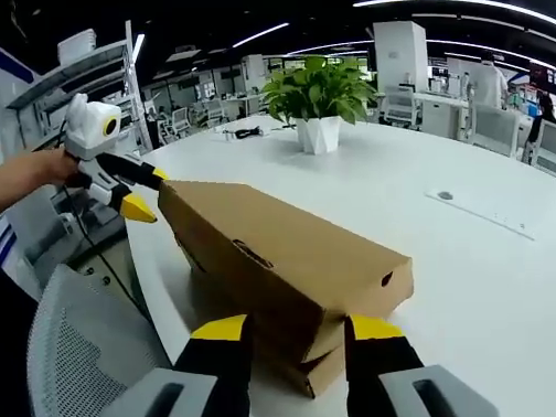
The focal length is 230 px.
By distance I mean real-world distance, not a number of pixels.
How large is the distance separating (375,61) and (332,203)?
5905 millimetres

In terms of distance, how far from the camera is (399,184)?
52.0 cm

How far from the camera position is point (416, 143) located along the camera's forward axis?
0.770 m

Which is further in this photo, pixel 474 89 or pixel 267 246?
pixel 474 89

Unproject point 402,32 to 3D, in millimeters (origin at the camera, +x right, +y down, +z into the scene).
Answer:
(2668, -4044, 3574)

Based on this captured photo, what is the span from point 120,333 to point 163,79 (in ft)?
24.890

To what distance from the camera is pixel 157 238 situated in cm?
48.8

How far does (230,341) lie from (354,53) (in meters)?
7.064

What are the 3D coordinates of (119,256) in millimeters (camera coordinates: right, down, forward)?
(-1499, 429, 1793)

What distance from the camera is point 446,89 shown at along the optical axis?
3696mm

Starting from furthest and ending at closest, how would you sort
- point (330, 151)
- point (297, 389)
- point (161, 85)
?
point (161, 85), point (330, 151), point (297, 389)

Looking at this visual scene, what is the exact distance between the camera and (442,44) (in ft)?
12.818

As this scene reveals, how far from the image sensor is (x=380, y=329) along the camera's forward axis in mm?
87

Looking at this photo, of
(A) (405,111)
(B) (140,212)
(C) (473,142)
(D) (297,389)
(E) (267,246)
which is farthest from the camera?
(A) (405,111)

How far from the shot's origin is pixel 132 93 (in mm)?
1657

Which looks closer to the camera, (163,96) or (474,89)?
(474,89)

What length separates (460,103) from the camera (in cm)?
209.6

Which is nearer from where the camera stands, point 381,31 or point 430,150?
point 430,150

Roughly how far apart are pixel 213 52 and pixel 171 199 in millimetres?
7298

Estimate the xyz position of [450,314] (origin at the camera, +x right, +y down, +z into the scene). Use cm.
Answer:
(22.0, 13.7, 21.6)

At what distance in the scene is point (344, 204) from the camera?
1.578 feet

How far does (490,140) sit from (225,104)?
5486 mm

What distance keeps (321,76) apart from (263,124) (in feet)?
2.685
